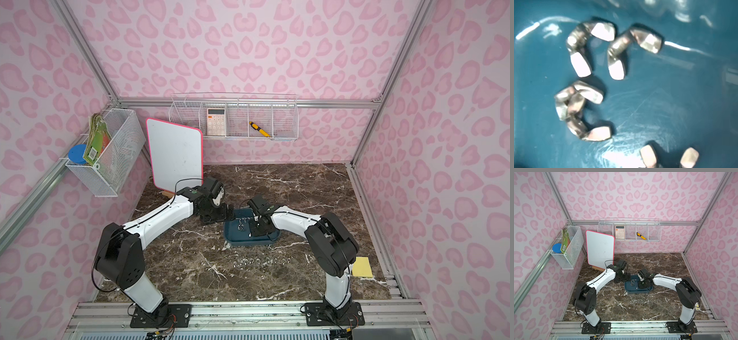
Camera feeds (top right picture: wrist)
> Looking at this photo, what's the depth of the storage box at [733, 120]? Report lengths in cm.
roughly 8.5 centimeters
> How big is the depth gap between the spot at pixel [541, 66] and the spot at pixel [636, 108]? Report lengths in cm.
roughly 2.6 centimeters
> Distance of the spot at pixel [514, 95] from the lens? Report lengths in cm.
roughly 14.0 centimeters
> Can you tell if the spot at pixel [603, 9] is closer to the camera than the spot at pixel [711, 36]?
no
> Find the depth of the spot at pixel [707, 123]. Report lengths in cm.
roughly 9.2 centimeters
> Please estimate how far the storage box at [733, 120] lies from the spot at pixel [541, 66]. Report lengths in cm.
roughly 12.4 centimeters
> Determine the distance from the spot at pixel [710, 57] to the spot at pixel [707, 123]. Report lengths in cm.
roughly 3.4 centimeters
